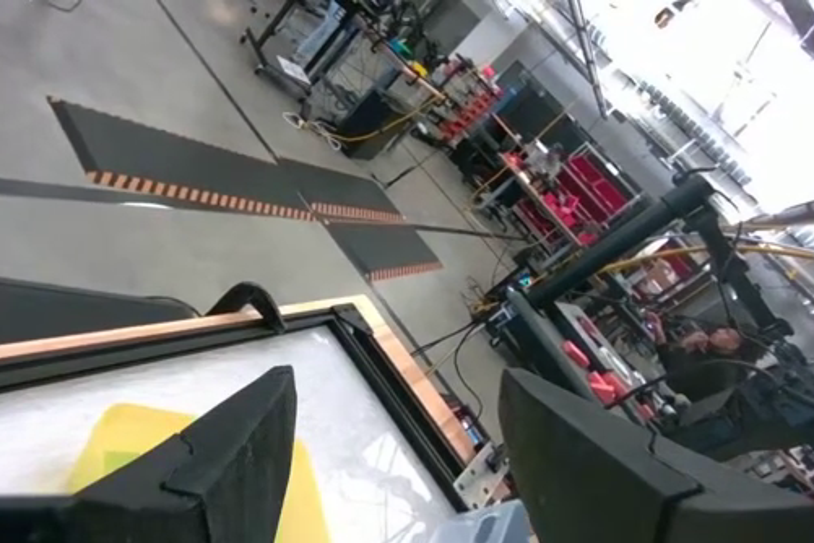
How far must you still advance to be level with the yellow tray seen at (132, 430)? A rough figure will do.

Approx. 0.23 metres.

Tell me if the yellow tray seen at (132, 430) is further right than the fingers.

Nope.

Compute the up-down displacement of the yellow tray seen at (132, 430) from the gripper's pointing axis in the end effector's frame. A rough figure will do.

0.17 metres down.

